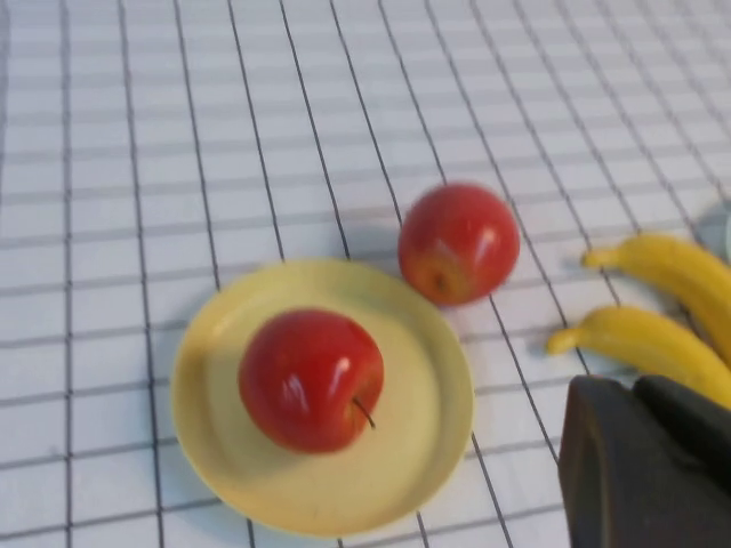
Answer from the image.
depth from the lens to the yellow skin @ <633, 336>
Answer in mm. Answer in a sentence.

From the lens, the yellow skin @ <633, 336> is about 452 mm away.

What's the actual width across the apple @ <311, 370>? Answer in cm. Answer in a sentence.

A grasp on the apple @ <311, 370> requires a jaw opening of about 8.0 cm.

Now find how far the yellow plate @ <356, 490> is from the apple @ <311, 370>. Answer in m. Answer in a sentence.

Measured in 3D, the distance from the apple @ <311, 370> to the yellow plate @ <356, 490> is 0.092 m.

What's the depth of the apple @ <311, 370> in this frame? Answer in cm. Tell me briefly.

Measured from the camera, the apple @ <311, 370> is 36.3 cm away.

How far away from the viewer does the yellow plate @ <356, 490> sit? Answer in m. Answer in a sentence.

Looking through the camera, the yellow plate @ <356, 490> is about 0.409 m away.

